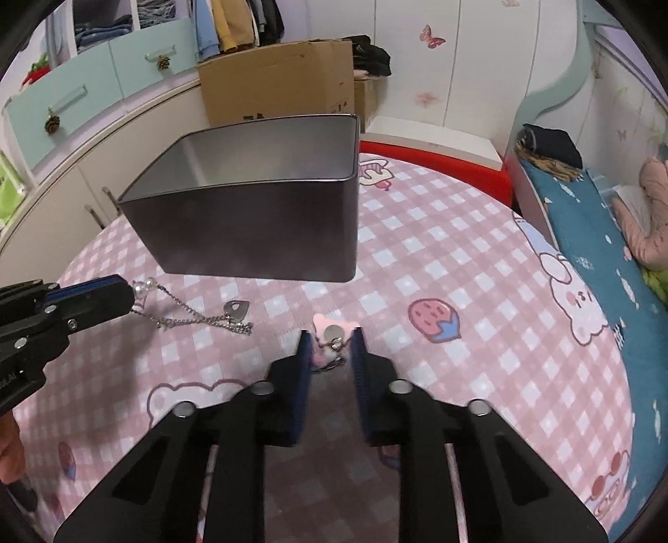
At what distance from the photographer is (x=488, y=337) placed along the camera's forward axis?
12.4 centimetres

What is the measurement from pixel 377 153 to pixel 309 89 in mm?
536

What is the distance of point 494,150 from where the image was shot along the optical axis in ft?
3.140

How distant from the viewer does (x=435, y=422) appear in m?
0.061

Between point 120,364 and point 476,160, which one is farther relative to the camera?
point 476,160

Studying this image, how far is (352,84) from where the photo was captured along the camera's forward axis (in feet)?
2.500

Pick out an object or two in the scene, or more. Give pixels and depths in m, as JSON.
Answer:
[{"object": "tin", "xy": [258, 225], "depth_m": 0.121}]

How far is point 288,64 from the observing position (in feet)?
1.689

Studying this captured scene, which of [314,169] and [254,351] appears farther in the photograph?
[314,169]

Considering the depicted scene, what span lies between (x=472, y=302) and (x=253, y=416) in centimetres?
13.4

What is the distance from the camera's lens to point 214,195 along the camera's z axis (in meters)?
0.107

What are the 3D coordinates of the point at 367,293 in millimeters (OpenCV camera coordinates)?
(22, 9, 147)

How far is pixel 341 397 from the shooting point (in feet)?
0.370

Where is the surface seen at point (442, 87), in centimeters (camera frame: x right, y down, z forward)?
(57.0, -96.2, 94.7)

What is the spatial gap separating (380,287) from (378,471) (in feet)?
0.329

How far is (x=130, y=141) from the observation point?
494 millimetres

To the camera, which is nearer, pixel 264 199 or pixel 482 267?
pixel 264 199

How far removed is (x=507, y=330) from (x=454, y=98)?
1377 millimetres
